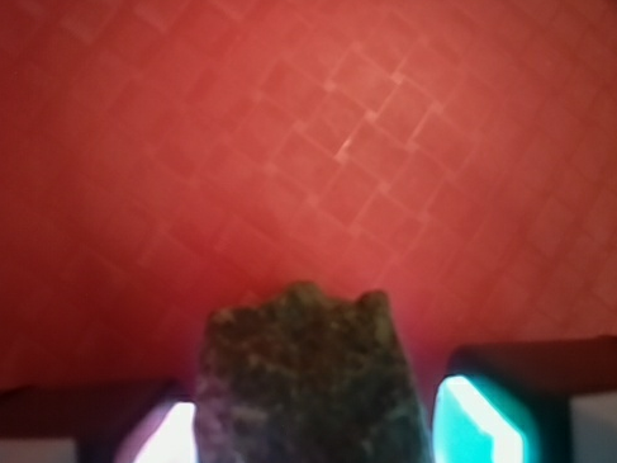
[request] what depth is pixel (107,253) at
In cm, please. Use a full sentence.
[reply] In camera coordinates, pixel (107,253) has a depth of 6.5 centimeters.
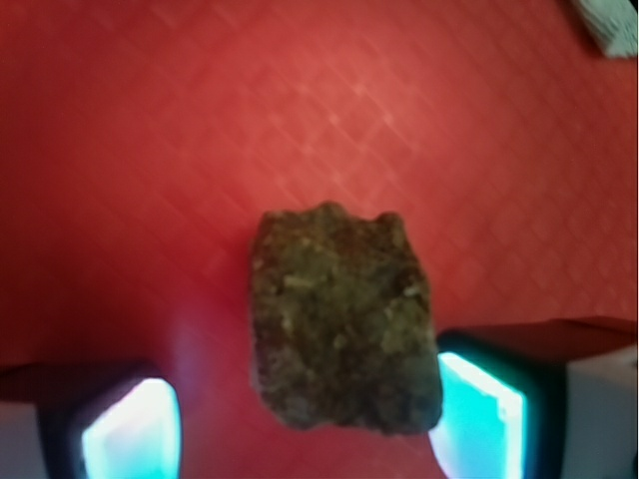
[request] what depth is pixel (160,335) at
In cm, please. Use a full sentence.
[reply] In camera coordinates, pixel (160,335) has a depth of 6.3 centimeters.
